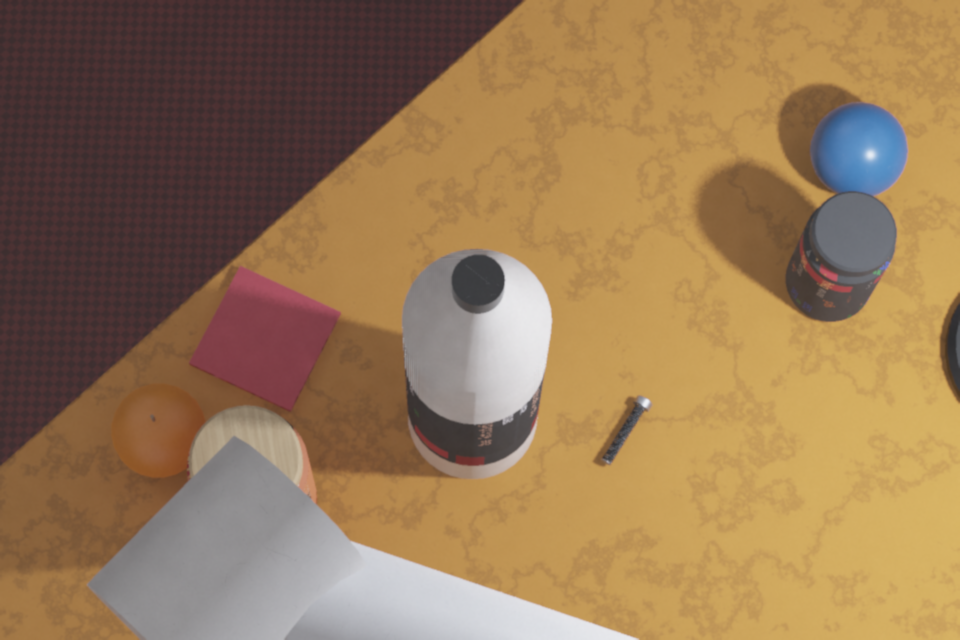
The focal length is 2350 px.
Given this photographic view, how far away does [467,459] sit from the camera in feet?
5.037

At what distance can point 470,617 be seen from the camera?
111.3cm

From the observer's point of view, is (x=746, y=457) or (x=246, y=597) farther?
(x=746, y=457)

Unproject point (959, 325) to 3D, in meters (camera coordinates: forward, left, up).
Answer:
(1.608, -0.328, -0.004)

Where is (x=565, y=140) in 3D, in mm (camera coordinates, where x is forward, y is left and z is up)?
(1661, -60, 127)

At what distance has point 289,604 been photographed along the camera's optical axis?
106.4cm

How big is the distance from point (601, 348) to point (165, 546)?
609 millimetres

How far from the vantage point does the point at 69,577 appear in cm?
156.8

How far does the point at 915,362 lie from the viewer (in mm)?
1619

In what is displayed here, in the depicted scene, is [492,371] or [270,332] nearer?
[492,371]

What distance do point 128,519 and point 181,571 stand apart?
0.540m

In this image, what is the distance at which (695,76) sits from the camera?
167.6 cm

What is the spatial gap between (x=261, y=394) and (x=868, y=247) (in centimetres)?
42.0

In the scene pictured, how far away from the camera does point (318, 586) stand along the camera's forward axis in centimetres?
107.1

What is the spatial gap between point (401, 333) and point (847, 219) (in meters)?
0.316

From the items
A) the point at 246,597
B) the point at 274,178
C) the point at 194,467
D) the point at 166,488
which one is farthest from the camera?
the point at 274,178

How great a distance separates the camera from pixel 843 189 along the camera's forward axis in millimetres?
1613

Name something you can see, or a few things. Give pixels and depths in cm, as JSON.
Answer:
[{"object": "bolt", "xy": [627, 428], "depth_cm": 159.4}, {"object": "tile", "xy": [265, 338], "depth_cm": 161.1}]
